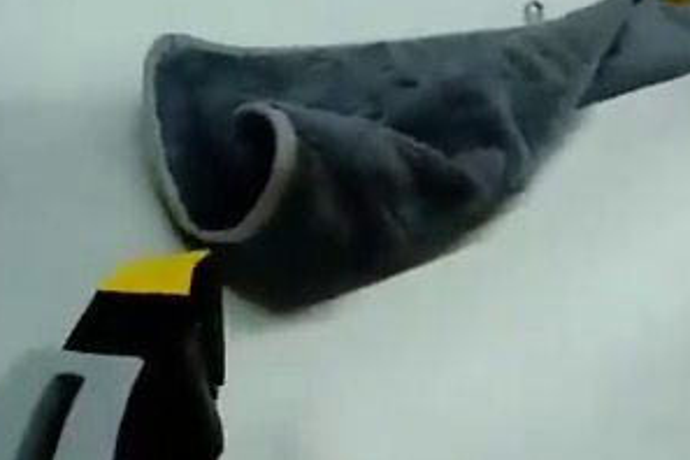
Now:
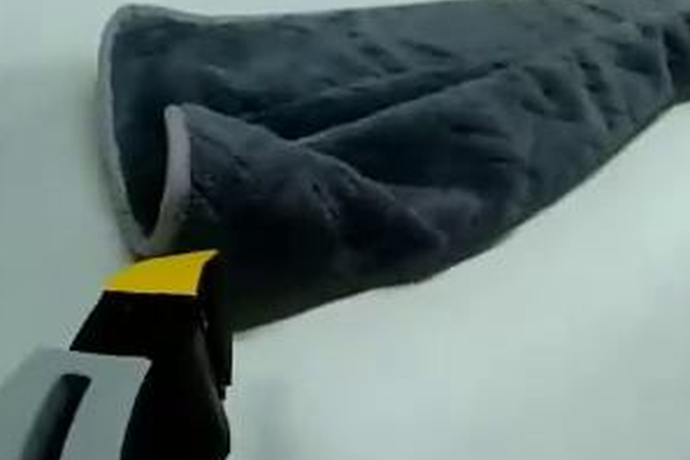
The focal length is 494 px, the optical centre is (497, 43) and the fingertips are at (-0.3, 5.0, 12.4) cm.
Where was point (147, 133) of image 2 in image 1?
[195, 158]
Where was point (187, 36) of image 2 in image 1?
[225, 67]
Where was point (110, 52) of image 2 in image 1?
[153, 80]
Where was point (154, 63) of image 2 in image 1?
[196, 93]
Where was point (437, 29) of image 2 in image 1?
[466, 60]
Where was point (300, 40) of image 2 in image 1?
[336, 72]
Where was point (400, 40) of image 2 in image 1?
[434, 74]
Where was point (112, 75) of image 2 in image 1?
[157, 103]
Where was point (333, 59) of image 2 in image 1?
[370, 92]
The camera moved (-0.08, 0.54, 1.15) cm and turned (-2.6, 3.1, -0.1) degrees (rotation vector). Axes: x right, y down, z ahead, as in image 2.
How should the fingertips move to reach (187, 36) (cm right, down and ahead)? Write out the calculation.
Match in image 1: (225, 67)
Lens distortion: too large to triangulate
Depth by eye ~ 26.8 cm
Right of the camera ~ -19.7 cm
Down from the camera ~ -0.5 cm
From the fingertips = (right, down, depth) - fingertips = (-19.7, -0.5, 26.8) - (-0.3, 5.0, 12.4) = (-19.4, -5.5, 14.4) cm
Between the fingers? no
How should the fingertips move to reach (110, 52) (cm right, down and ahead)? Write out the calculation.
Match in image 1: (153, 80)
Lens distortion: too large to triangulate
Depth by eye ~ 21.5 cm
Right of the camera ~ -21.9 cm
Down from the camera ~ 0.5 cm
From the fingertips = (right, down, depth) - fingertips = (-21.9, 0.5, 21.5) - (-0.3, 5.0, 12.4) = (-21.6, -4.5, 9.1) cm
Between the fingers? no
